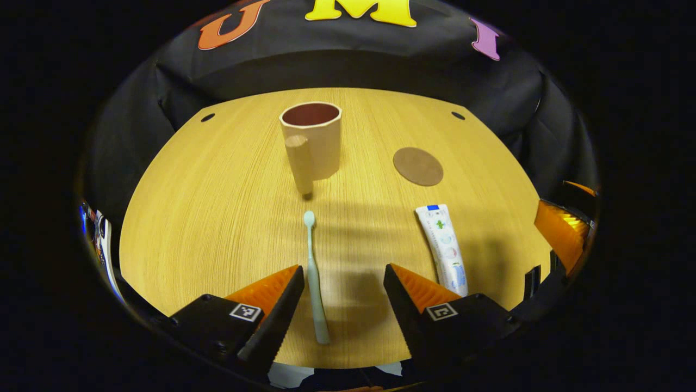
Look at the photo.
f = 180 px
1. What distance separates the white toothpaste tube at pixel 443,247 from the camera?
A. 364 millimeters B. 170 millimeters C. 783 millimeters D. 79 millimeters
B
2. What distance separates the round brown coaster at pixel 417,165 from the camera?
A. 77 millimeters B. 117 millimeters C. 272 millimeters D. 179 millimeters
C
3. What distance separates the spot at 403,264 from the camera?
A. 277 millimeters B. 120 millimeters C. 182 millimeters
C
